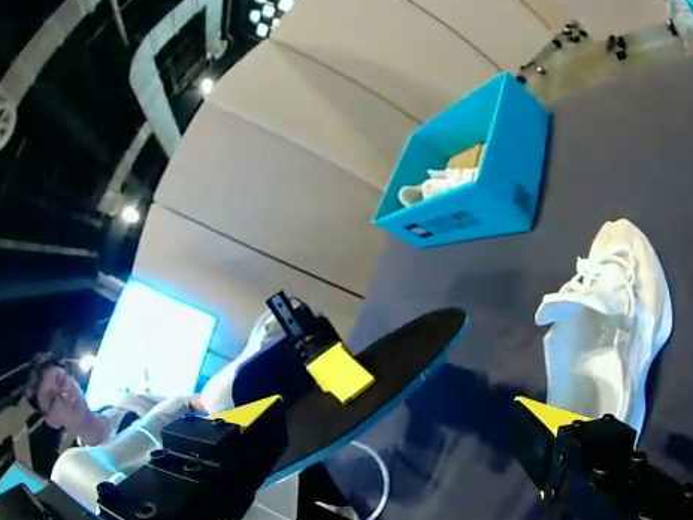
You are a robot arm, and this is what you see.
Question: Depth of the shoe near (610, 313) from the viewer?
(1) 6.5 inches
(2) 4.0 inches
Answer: 1

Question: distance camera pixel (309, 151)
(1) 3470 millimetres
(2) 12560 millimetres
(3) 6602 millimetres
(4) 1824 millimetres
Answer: 4

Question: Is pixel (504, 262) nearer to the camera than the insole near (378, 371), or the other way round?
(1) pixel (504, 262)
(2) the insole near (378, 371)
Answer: 2

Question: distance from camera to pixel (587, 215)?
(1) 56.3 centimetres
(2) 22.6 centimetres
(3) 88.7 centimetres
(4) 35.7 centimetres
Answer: 4

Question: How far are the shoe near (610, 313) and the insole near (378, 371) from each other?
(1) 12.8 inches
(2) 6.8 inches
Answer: 2

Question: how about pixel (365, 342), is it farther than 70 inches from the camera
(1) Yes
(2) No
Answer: 2

